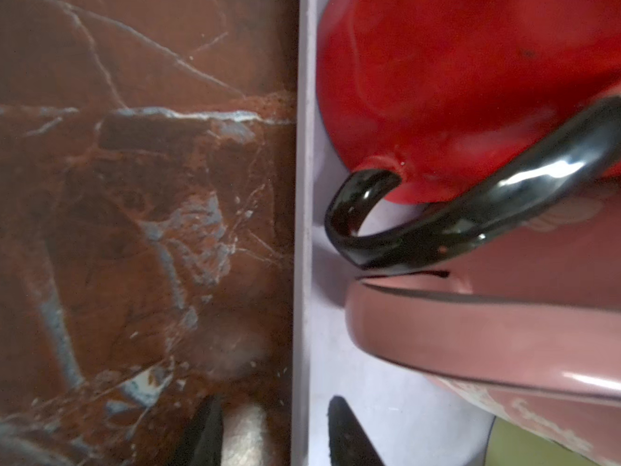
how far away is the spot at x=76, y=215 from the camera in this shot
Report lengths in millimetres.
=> 77 mm
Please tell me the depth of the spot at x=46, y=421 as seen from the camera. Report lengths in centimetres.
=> 7.3 cm
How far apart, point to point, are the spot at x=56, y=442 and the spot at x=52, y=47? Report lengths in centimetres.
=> 9.5 cm
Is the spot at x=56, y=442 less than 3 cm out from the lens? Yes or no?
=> no
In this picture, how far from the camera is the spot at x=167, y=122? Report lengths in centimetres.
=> 8.9 cm
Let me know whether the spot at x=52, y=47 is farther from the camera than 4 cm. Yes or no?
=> yes
